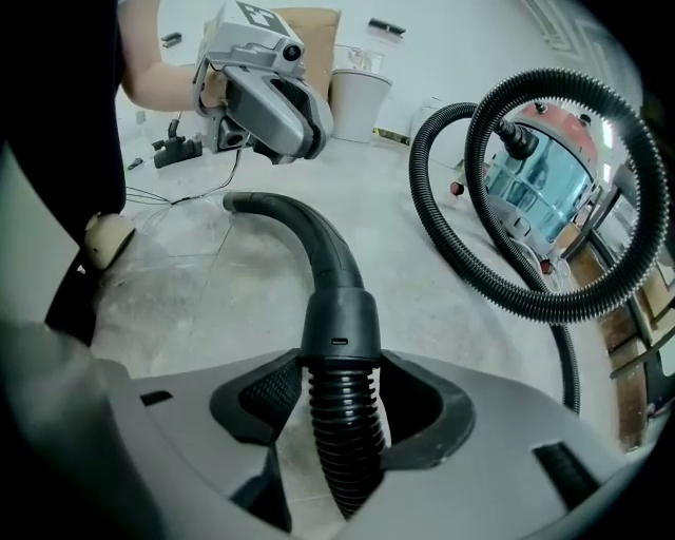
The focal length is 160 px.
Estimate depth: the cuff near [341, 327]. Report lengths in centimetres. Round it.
9 centimetres

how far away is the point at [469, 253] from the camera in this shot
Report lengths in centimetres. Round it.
20 centimetres

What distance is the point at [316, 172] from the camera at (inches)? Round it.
15 inches

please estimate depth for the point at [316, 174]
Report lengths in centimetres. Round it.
37 centimetres

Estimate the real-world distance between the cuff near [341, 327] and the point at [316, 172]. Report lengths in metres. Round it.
0.42 metres

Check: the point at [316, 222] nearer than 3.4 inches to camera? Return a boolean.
False

